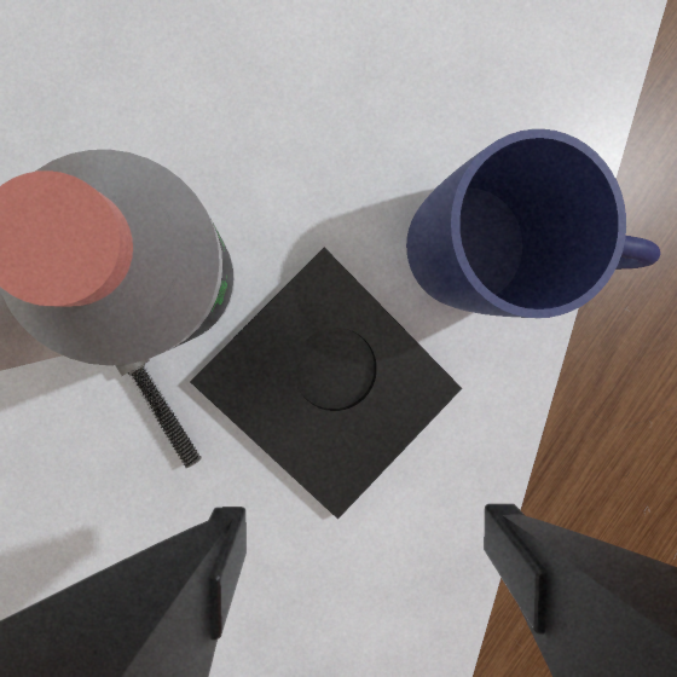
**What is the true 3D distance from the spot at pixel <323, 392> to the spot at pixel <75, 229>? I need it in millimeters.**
186

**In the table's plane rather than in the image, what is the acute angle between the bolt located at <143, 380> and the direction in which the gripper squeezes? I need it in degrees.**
61

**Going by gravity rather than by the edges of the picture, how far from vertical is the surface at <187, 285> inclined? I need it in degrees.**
33

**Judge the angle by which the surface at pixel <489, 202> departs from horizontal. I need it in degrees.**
0

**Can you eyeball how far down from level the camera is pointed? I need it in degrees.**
81

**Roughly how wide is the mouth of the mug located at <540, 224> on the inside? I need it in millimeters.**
70

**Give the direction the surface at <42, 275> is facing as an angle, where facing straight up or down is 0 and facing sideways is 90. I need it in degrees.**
0

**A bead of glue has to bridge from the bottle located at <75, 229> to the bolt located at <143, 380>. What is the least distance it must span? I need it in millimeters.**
4

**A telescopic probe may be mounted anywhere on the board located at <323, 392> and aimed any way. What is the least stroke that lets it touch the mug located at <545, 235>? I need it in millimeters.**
23

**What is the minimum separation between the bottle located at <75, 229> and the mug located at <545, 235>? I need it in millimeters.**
90

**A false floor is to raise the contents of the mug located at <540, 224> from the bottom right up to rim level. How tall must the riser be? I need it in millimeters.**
77

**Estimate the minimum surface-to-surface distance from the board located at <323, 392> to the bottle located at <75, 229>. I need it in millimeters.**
11

